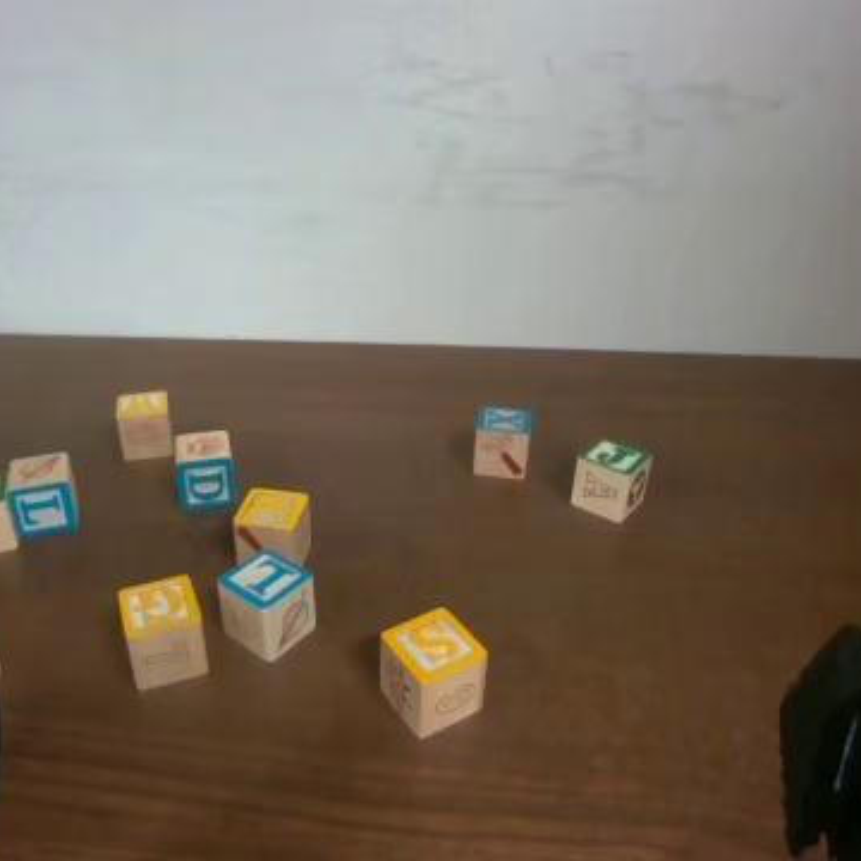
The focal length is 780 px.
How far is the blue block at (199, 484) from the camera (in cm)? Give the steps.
True span ≈ 3.2 cm
Edge pixels: (178, 487), (235, 481)
Span in pixels = sqrt((235 - 178)^2 + (487 - 481)^2) = 57 px
Distance = focal length * true span / span in pixels = 780 * 3.2 / 57 = 43.8 cm
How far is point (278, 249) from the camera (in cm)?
61.5
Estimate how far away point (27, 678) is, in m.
0.330
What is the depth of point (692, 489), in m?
0.453
